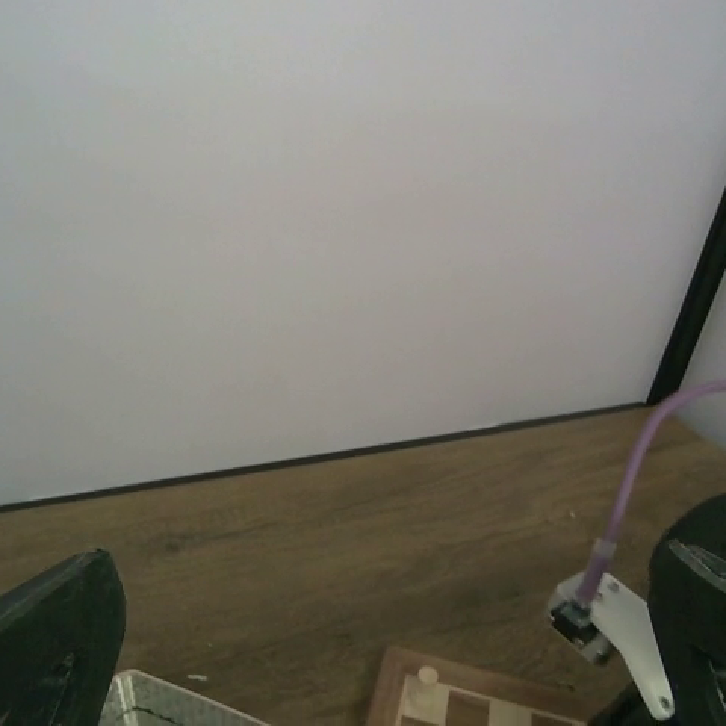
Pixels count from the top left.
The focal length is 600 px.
[request] Compute the up-down displacement of the board at 419,688 from the gripper's pointing axis in the gripper's own frame. [meters]
[reply] down by 0.332 meters
[request] Measure the sideways offset of the board at 419,688 from the jaws. [meters]
[reply] right by 0.026 meters
[request] how much further does the gripper need to advance to be level with the board at 419,688
[meters]
[reply] about 0.228 meters
